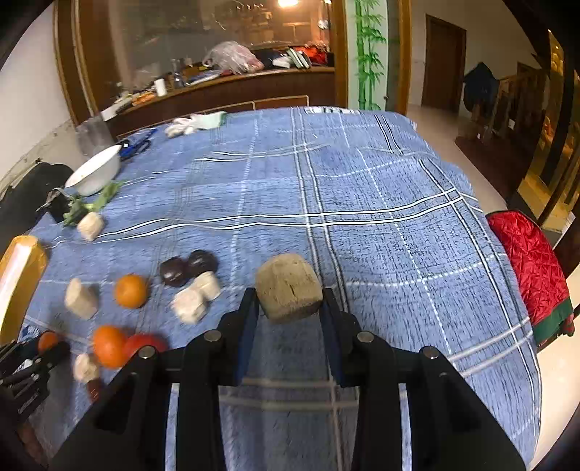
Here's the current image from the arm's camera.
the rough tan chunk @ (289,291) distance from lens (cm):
10.4
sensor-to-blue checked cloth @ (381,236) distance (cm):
19.3
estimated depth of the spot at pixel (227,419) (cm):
10.2
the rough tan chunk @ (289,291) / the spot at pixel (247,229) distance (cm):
12.0
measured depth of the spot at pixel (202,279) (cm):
16.1
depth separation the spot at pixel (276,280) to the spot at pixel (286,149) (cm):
21.0
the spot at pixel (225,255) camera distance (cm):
19.2
